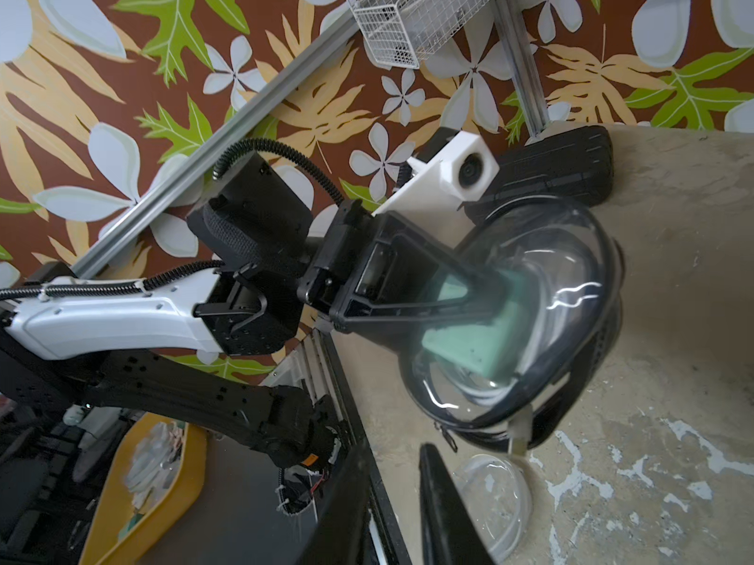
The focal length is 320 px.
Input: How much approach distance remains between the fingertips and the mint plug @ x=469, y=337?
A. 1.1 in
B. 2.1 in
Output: B.
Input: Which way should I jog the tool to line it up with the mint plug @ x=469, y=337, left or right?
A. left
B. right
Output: B.
